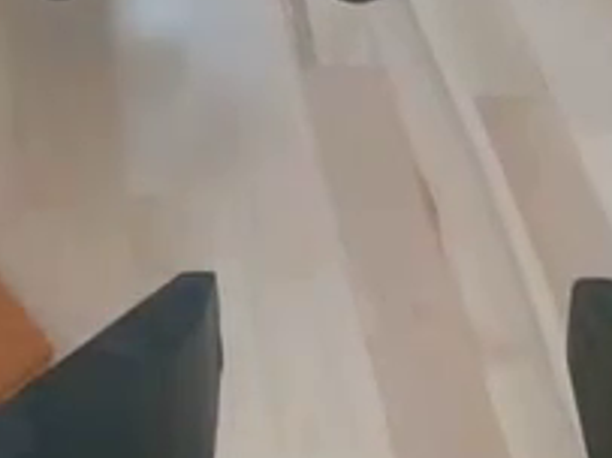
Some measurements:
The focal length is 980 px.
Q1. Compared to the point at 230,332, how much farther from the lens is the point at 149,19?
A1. 106 mm.

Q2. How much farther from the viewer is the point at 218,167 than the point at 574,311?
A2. 358 mm.

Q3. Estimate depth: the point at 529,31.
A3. 568 mm.

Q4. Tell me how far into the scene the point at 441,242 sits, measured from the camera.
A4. 463 mm.

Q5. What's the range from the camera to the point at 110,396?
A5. 74 mm.

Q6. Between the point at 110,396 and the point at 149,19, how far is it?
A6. 469 mm.

